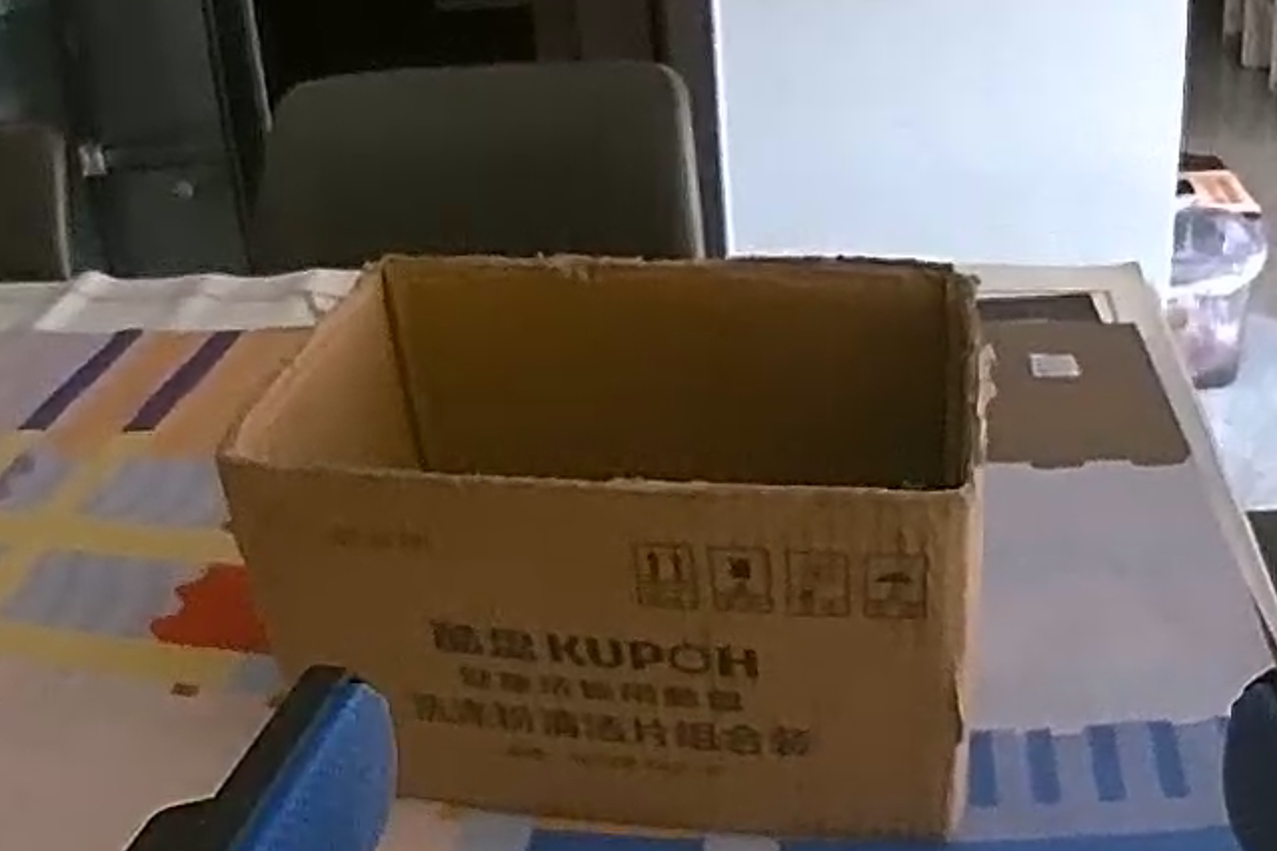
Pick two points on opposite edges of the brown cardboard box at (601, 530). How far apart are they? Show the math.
Actual size ≈ 20.3 cm
Edge pixels: (598, 818), (604, 264)
Apparent size = sqrt((604 - 598)^2 + (818 - 264)^2) = 554 px
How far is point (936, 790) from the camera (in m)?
0.377
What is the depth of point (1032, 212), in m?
1.602
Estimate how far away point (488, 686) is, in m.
0.373
